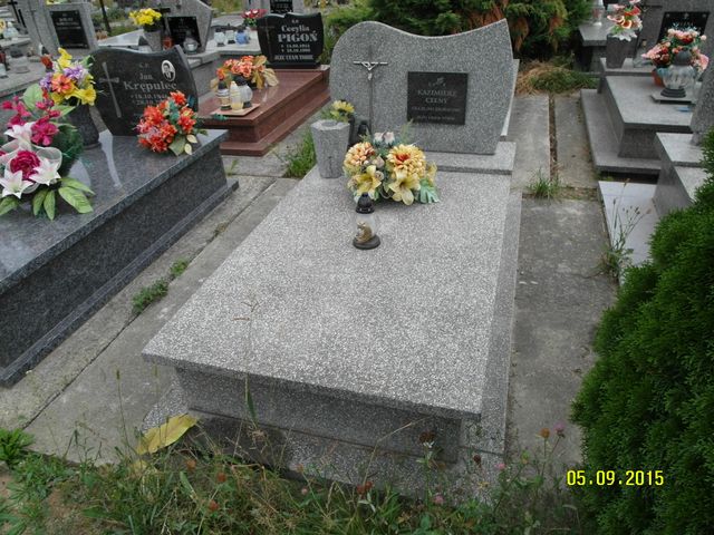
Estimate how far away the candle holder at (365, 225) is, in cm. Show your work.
Opposite edges: (366, 193), (365, 250)
Physical size ≈ 21.6 cm
Size in pixels = √((366 − 365)² + (250 − 193)²) = 57 px
Focal length ≈ 490 px
Depth = focal length × physical size ÷ size in pixels = 490 × 21.6 ÷ 57 = 185.7 cm
